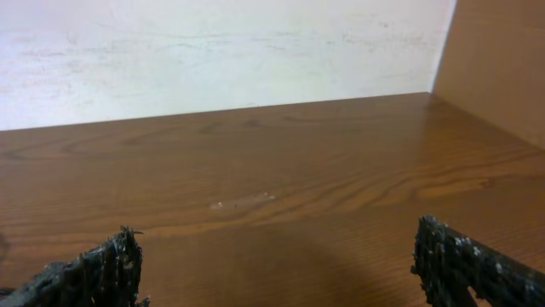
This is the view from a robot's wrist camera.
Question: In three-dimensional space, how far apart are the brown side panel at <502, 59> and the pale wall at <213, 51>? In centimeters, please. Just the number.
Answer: 55.5

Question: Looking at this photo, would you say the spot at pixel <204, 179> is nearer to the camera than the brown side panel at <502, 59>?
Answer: Yes

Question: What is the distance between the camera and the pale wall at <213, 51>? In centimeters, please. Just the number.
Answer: 55.2

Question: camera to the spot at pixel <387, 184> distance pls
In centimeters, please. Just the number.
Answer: 38.9

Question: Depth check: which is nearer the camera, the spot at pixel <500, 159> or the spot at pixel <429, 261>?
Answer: spot at pixel <429, 261>

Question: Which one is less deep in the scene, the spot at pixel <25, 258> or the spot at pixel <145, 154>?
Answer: spot at pixel <25, 258>

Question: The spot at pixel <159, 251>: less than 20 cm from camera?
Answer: No

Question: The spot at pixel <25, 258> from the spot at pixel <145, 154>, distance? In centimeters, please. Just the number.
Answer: 21.0

